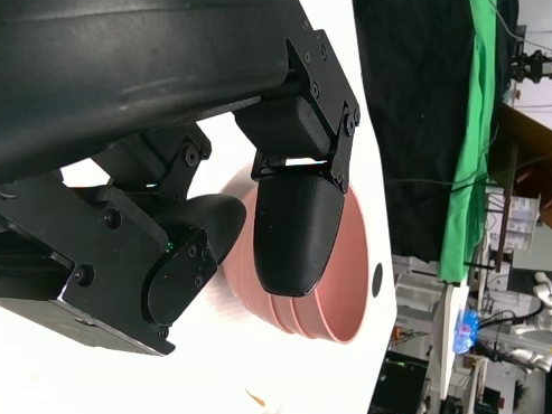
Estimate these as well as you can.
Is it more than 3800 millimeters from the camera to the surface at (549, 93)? no
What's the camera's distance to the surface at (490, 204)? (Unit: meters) 1.357 meters
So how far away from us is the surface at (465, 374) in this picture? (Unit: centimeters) 397.4 centimeters
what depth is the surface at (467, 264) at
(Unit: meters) 1.158 meters
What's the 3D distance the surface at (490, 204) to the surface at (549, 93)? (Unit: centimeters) 82.0 centimeters
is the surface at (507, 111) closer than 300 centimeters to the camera yes
